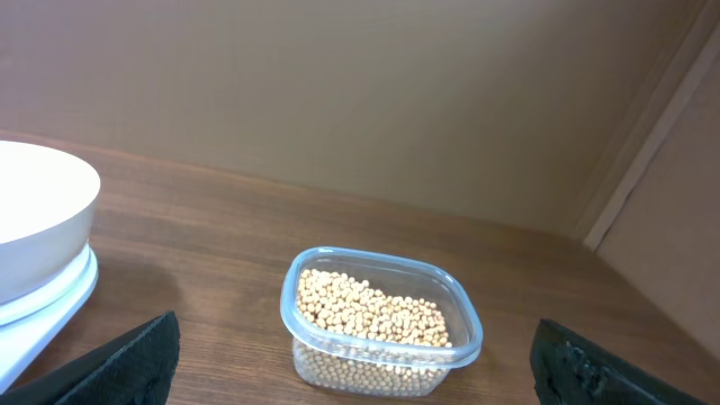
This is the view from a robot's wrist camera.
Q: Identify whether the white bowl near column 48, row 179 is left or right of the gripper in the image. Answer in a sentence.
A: The lateral correction needed for the white bowl is to the left.
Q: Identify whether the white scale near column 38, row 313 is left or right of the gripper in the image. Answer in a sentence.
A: The lateral correction needed for the white scale is to the left.
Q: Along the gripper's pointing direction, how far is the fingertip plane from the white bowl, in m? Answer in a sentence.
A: The forward distance from the fingertips along the approach axis to the white bowl is 0.228 meters.
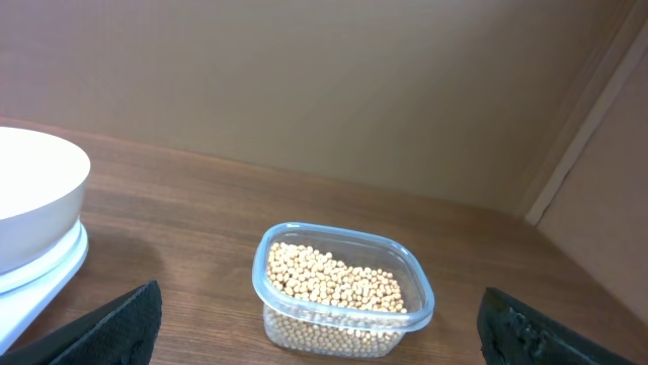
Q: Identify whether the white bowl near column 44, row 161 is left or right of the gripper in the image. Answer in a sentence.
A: The lateral correction needed for the white bowl is to the left.
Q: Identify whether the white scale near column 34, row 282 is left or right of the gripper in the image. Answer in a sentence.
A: The lateral correction needed for the white scale is to the left.
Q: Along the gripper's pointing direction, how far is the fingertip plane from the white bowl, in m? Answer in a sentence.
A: The forward distance from the fingertips along the approach axis to the white bowl is 0.228 meters.
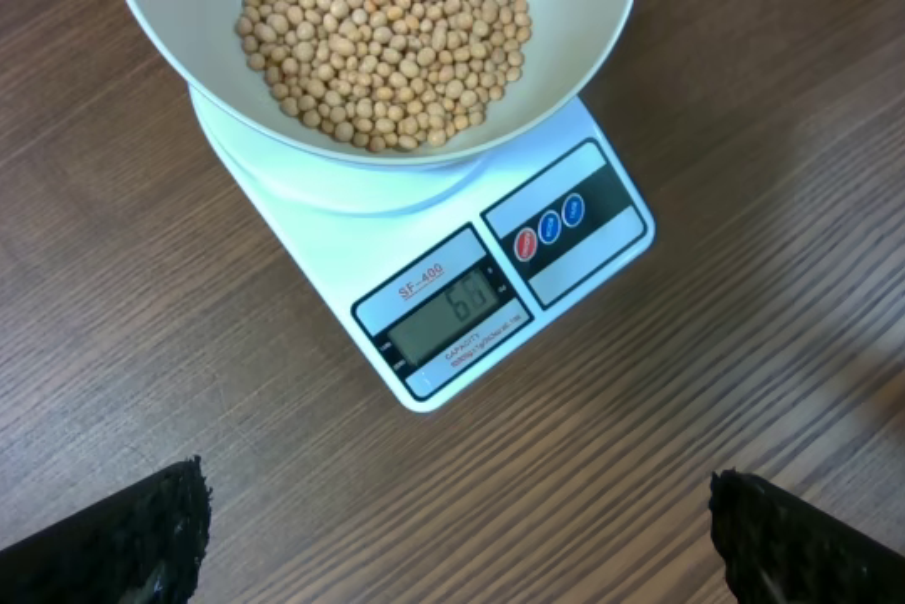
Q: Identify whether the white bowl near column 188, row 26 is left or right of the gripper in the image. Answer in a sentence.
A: The lateral correction needed for the white bowl is to the left.
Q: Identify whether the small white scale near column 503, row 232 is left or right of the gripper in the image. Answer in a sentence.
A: The lateral correction needed for the small white scale is to the right.
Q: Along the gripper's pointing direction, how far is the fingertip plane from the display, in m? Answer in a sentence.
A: The forward distance from the fingertips along the approach axis to the display is 0.155 meters.
